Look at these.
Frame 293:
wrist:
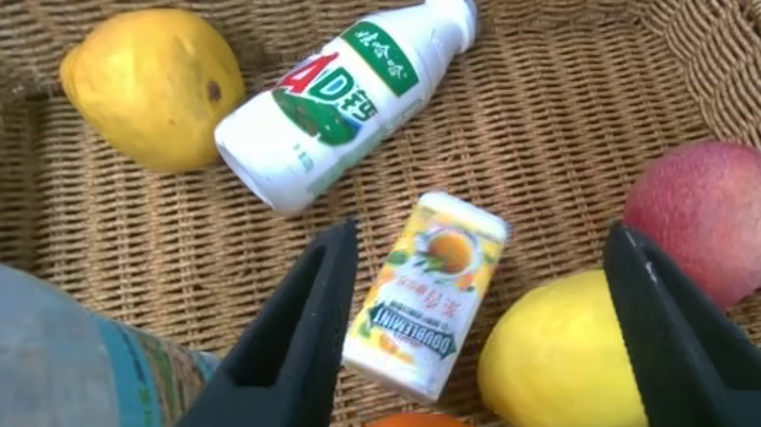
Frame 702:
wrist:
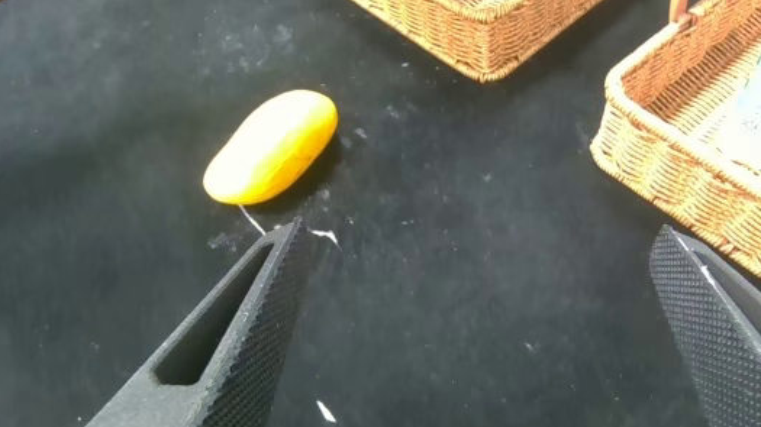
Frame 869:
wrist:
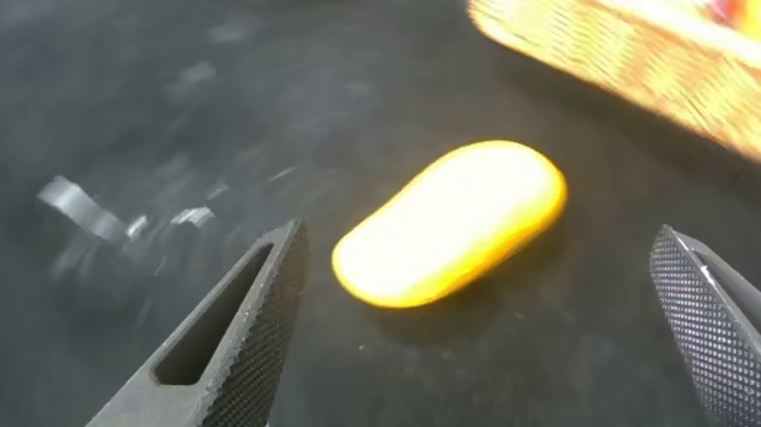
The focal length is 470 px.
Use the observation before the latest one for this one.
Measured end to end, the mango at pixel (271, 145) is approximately 119 millimetres.
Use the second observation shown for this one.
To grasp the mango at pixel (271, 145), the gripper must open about 61 millimetres.
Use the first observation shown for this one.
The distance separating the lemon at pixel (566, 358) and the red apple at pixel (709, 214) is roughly 83 millimetres.
